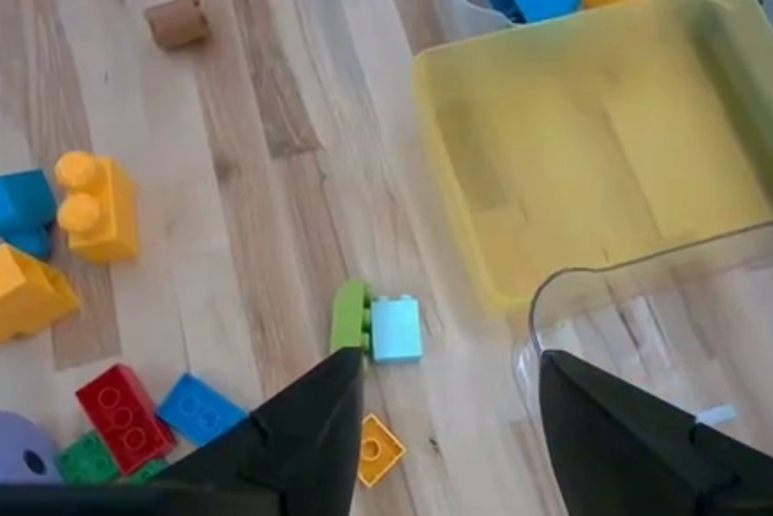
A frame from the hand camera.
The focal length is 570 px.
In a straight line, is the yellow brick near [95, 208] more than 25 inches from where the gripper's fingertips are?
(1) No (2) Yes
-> 1
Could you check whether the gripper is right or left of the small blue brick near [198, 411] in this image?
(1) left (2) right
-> 2
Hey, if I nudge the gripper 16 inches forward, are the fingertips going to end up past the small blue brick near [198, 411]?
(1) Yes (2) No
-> 1
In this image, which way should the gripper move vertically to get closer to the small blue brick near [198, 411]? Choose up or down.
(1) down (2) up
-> 1
